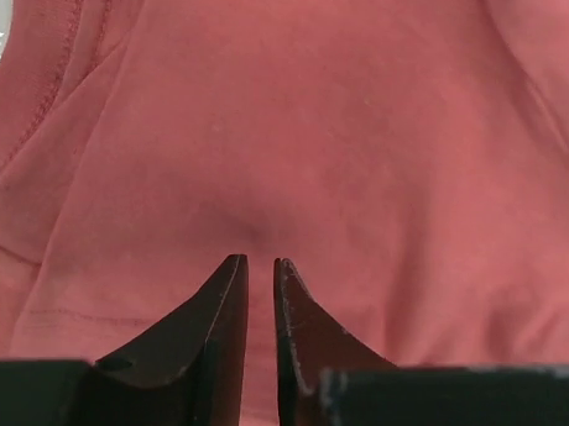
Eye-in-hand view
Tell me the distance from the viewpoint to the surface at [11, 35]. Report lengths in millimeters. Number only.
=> 131
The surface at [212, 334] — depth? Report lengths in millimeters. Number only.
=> 89
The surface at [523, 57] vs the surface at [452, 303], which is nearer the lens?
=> surface at [523, 57]
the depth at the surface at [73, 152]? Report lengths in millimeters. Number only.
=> 150
